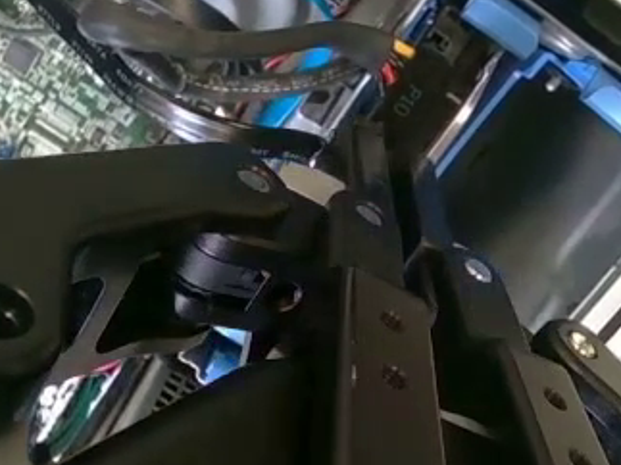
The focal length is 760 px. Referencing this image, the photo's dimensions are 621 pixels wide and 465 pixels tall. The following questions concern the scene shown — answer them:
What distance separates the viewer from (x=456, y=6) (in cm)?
15.9

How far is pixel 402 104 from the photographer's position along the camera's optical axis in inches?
6.58

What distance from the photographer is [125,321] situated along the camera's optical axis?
106 millimetres

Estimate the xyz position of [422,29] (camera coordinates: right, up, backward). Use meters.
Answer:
(0.024, 0.044, -0.162)

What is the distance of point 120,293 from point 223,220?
17 millimetres

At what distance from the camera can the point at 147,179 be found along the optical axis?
103 mm

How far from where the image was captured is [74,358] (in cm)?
9.4

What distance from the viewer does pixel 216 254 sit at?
106 millimetres

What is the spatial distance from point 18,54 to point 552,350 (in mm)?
256

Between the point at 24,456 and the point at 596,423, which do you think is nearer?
the point at 24,456

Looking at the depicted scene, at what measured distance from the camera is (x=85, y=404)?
0.304 metres

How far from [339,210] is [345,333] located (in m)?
0.036

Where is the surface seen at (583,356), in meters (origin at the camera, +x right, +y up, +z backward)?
(0.041, -0.019, -0.114)

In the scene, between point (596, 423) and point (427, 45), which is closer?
point (596, 423)

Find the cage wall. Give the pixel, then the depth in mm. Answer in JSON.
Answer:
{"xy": [602, 196], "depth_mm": 194}

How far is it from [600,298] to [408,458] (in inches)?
4.11

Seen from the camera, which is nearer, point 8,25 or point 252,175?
point 252,175

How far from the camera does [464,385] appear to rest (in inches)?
4.11
